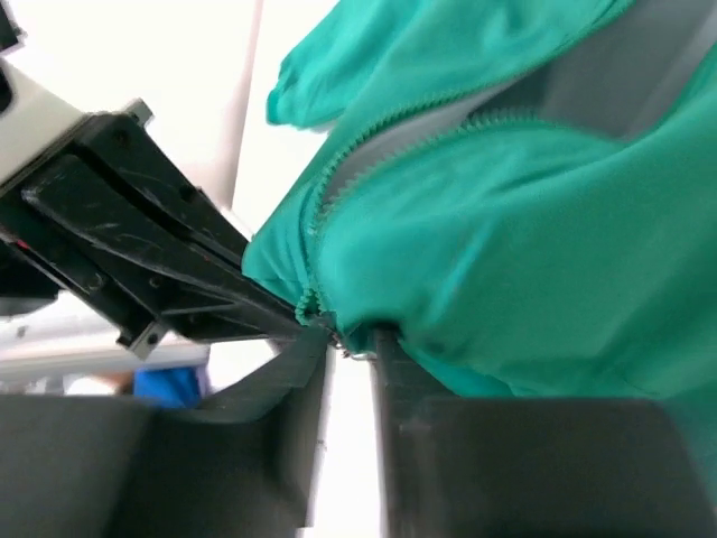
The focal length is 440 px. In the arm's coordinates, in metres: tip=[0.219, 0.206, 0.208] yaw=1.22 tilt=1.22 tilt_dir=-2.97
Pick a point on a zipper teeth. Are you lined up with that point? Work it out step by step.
Zipper teeth: pixel (312, 297)
Where the gripper would land, going straight down: (351, 322)
Offset right in the image ≈ -0.026 m
Offset up in the image ≈ 0.009 m
Image right, in the arm's axes = (cos(yaw), sin(yaw)) = (cos(1.22), sin(1.22)) = (0.344, 0.939)
Image up, in the arm's axes = (-sin(yaw), cos(yaw)) = (-0.939, 0.344)
Move = offset right · image right + offset up · image up = -0.026 · (0.344, 0.939) + 0.009 · (-0.939, 0.344) = (-0.017, -0.021) m
New position = tip + move = (0.219, 0.206) + (-0.017, -0.021) = (0.202, 0.185) m
Distance to move = √((-0.017)² + (-0.021)²) = 0.027 m
Lined up (within 0.02 m)? 0.027 ≥ 0.02, so no
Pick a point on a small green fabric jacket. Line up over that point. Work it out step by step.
Small green fabric jacket: pixel (539, 254)
Where the gripper would land, going straight down: (351, 322)
Offset right in the image ≈ 0.028 m
Offset up in the image ≈ 0.025 m
Image right, in the arm's axes = (cos(yaw), sin(yaw)) = (cos(1.22), sin(1.22)) = (0.344, 0.939)
Image up, in the arm's axes = (-sin(yaw), cos(yaw)) = (-0.939, 0.344)
Move = offset right · image right + offset up · image up = 0.028 · (0.344, 0.939) + 0.025 · (-0.939, 0.344) = (-0.014, 0.035) m
New position = tip + move = (0.219, 0.206) + (-0.014, 0.035) = (0.205, 0.241) m
Distance to move = √((-0.014)² + 0.035²) = 0.038 m
Lined up to begin with (within 0.02 m)? 0.038 ≥ 0.02, so no
